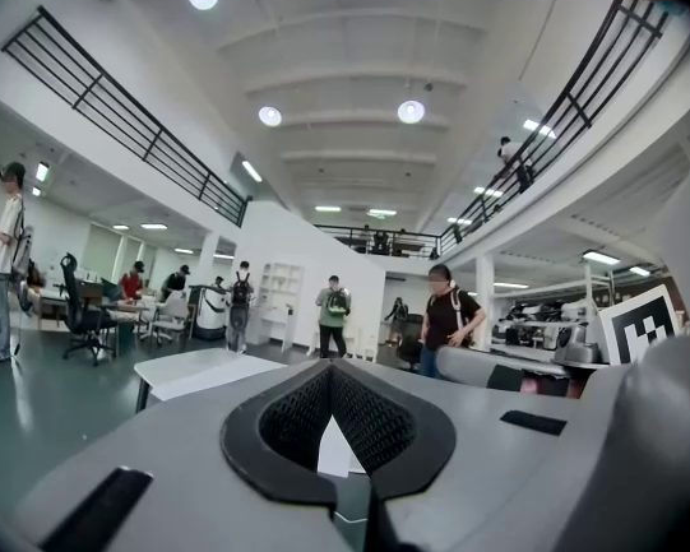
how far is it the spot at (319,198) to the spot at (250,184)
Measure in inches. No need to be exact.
103 in.
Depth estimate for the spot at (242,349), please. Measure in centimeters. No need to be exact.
260 cm.
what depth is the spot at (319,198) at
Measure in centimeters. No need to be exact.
699 cm.
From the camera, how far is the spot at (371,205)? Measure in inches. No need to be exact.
283 in.
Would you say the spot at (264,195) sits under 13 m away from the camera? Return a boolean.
True
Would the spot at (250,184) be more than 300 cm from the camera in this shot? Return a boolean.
True
